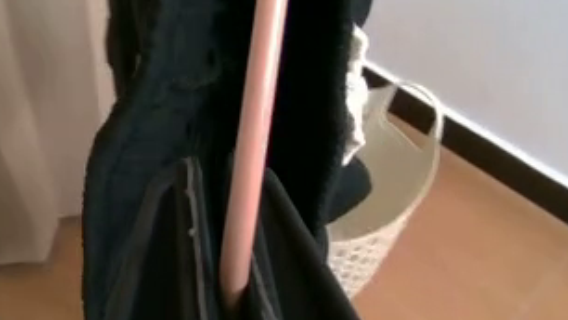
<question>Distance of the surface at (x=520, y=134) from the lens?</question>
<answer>about 153.4 centimetres</answer>
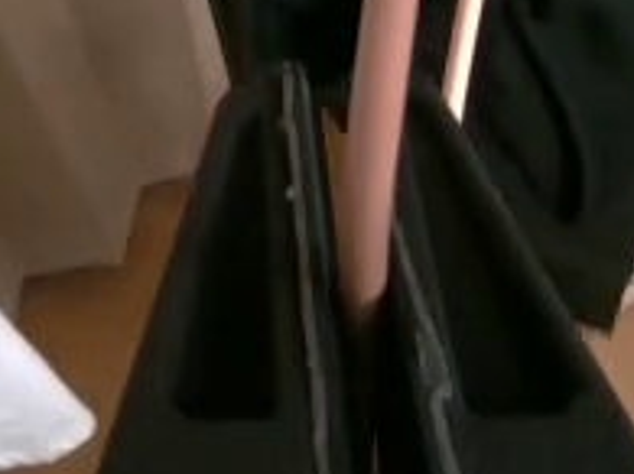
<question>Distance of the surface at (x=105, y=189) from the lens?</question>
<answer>about 128.8 centimetres</answer>
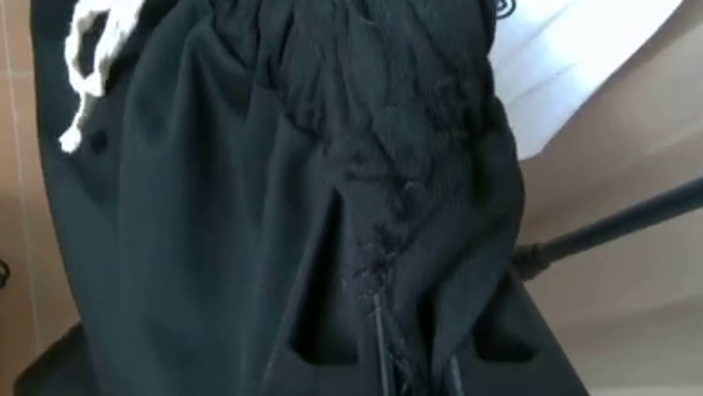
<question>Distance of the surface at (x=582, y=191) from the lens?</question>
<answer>about 99.0 centimetres</answer>
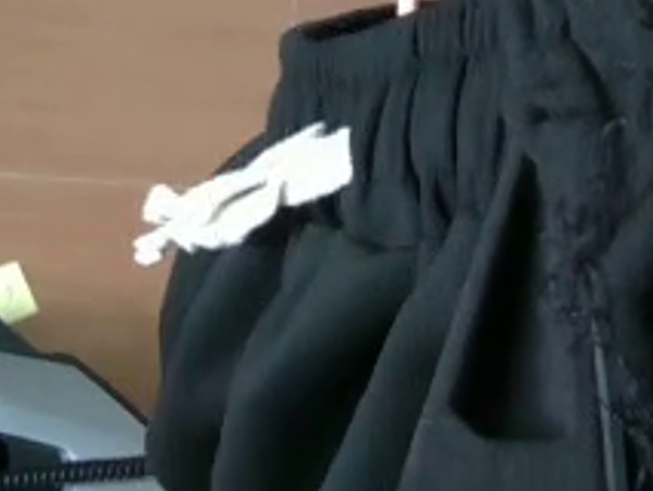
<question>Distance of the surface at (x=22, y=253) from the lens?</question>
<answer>about 137.9 centimetres</answer>
